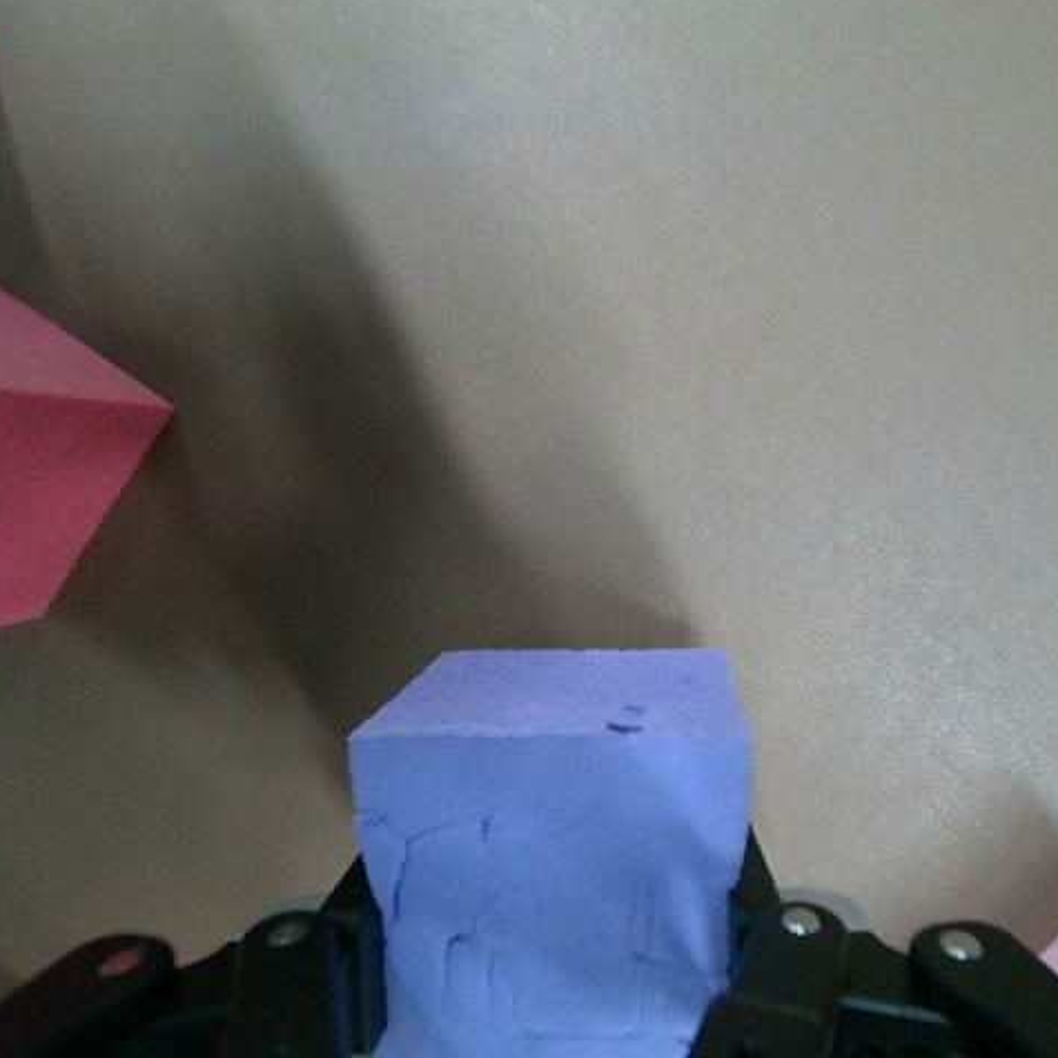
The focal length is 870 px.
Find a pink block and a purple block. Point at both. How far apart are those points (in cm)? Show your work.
Pink block: pixel (27, 428), depth ≈ 15.4 cm
Purple block: pixel (553, 796), depth ≈ 11.9 cm
Offset across the image ≈ 11.2 cm
Depth offset = 15.4 − 11.9 = 3.5 cm
Distance = √(offset across the image² + depth offset²) = √(11.2² + 3.5²) = 11.7 cm
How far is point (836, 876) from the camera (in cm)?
19.4
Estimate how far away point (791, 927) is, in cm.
11.3
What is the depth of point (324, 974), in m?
0.105
